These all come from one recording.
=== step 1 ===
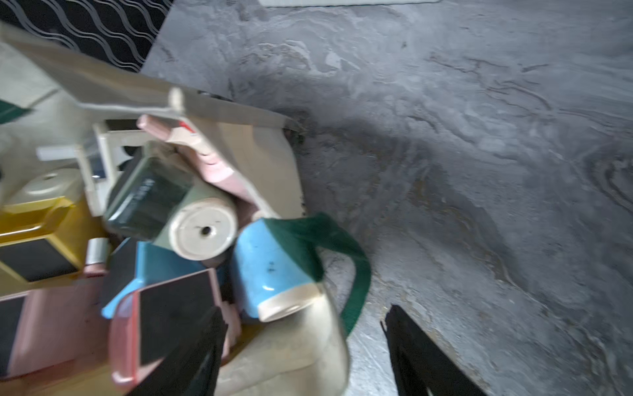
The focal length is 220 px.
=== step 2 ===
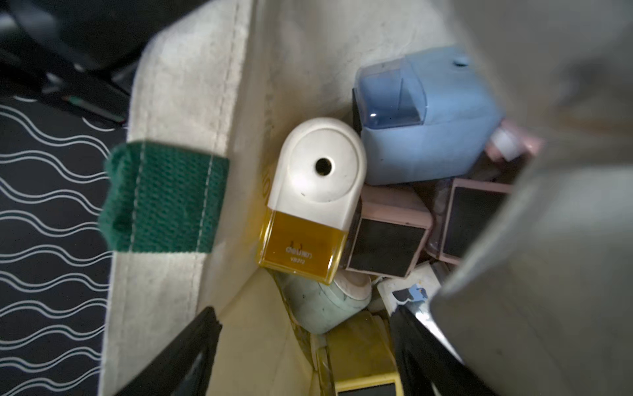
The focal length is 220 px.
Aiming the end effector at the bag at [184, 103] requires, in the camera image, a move up.
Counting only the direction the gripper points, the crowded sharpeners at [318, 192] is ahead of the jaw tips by 1.4 inches.
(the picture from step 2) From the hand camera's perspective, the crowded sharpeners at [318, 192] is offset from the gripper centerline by 1.6 inches up.
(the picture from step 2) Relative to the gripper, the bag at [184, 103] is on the left.
